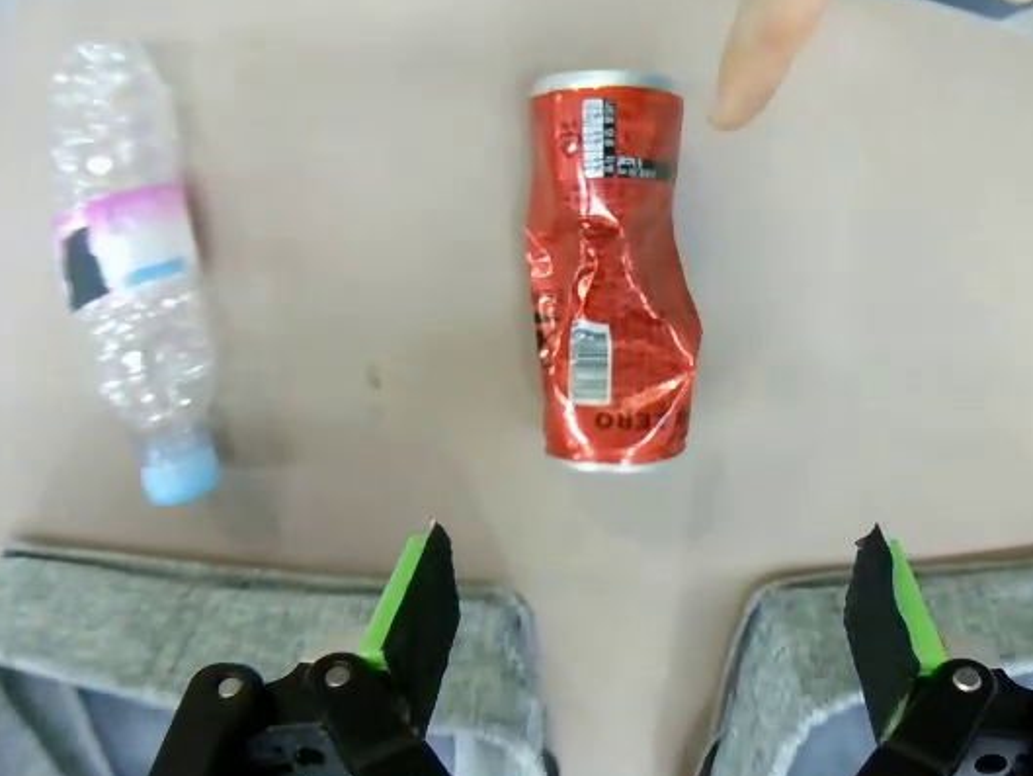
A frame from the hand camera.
teleop here, will the red can fit between the pads at 3cm open?
(A) No
(B) Yes
A
Estimate how far the plastic bottle @ (x=131, y=257) lies from the red can @ (x=610, y=270) in the physical scene.
(A) 16cm
(B) 32cm
(C) 66cm
A
So how long's the red can?
(A) 3cm
(B) 13cm
(C) 27cm
(D) 6cm
B
Depth estimate for the red can, please.
(A) 22cm
(B) 13cm
(C) 8cm
(D) 36cm
A
